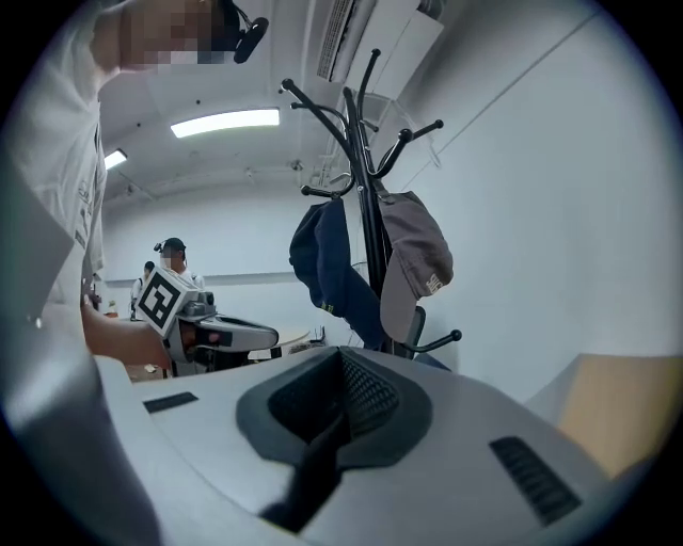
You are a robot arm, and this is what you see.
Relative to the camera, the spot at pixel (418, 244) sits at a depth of 22 centimeters.
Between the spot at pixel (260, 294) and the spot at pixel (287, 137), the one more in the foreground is the spot at pixel (287, 137).
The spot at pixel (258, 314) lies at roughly 243 centimeters from the camera.
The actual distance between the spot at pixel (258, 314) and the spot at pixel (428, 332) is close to 244 centimeters.
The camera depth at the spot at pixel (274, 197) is 260 centimeters.
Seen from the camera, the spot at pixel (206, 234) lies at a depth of 230 centimeters.
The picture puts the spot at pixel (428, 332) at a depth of 128 centimeters.
